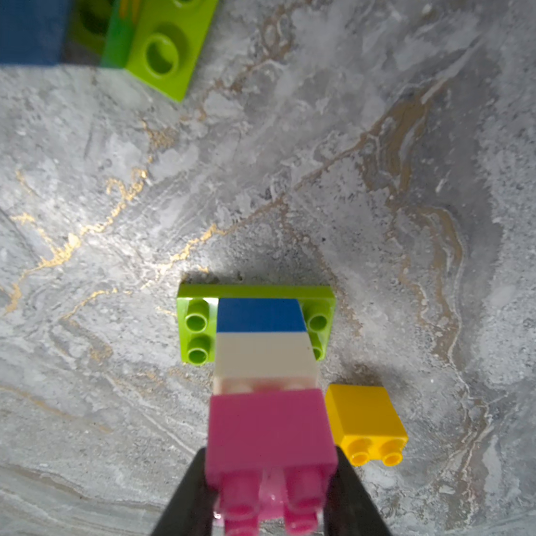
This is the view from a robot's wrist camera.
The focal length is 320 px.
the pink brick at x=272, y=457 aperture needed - 1.2 inches
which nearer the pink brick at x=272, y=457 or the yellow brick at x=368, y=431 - the pink brick
